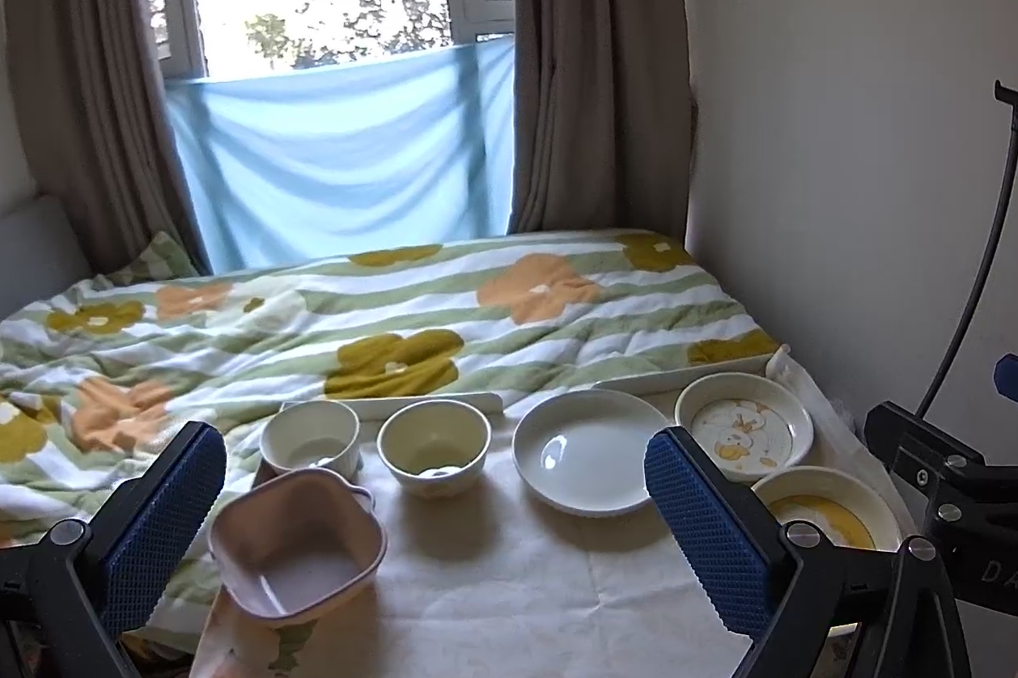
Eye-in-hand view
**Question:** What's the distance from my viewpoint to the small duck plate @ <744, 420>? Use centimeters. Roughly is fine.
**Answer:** 54 cm.

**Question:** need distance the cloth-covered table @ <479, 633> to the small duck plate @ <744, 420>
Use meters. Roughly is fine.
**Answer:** 0.42 m.

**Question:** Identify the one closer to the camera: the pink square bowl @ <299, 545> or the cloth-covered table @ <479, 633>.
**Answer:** The cloth-covered table.

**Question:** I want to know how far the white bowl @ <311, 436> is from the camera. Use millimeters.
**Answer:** 572 mm.

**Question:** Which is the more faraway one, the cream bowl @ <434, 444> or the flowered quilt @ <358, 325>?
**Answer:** The flowered quilt.

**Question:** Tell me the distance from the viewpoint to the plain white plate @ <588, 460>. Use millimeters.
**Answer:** 531 mm.

